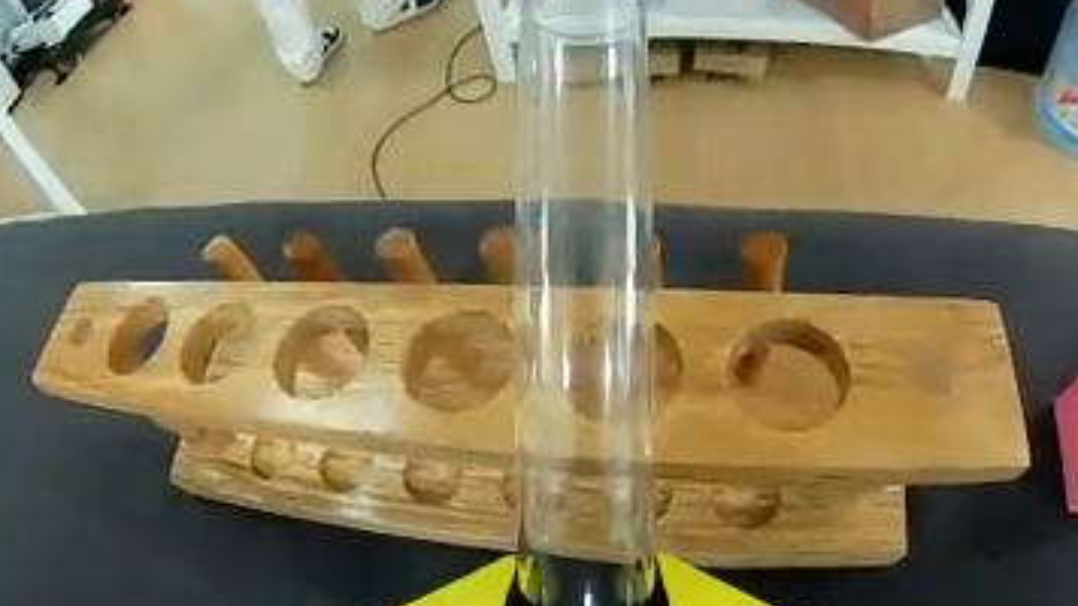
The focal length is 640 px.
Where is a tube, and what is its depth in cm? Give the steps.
Pixel: (579, 298)
Endpoints: (516, 493), (652, 493)
Size in the image = 652 - 516 = 136 px
Real size ≈ 2.2 cm
Depth = focal length · real size / size in the image = 640 · 2.2 / 136 = 10.4 cm
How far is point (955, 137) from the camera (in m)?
1.287
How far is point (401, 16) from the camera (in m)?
1.744
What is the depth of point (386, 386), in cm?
11.5
